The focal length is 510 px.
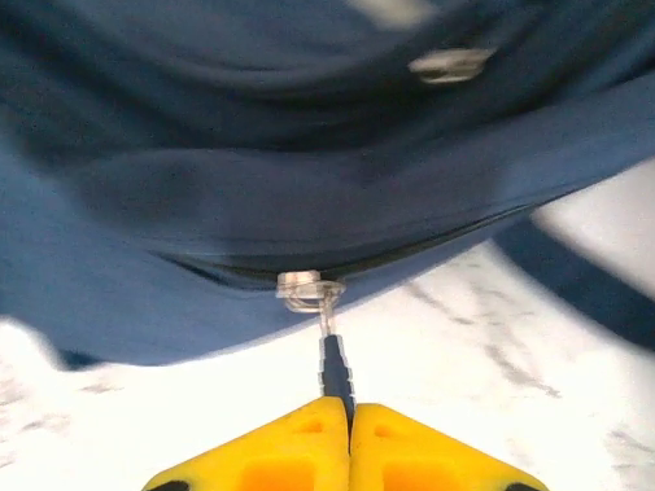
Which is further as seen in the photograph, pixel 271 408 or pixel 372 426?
pixel 271 408

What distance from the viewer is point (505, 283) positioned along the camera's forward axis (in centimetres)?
19.0

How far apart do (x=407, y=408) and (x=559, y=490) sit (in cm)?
5.6

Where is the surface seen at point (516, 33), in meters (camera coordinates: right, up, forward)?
(0.061, 0.068, 0.159)

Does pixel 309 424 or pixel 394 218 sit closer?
pixel 309 424

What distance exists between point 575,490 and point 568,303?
63 mm

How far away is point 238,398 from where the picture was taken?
0.193 m

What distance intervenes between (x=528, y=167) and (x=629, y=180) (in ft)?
0.242

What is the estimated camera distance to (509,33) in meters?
0.159

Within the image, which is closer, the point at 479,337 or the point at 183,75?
the point at 183,75

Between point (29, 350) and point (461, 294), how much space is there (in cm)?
17.5

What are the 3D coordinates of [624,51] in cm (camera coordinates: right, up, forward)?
(9.5, 6.2, 15.7)

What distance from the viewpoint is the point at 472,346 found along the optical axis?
7.30 inches

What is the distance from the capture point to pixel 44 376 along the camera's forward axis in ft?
0.681

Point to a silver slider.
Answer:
[308, 289]

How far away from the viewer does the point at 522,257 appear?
192 millimetres

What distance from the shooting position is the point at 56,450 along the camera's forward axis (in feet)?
0.649

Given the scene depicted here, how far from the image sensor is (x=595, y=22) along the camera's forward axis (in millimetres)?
156
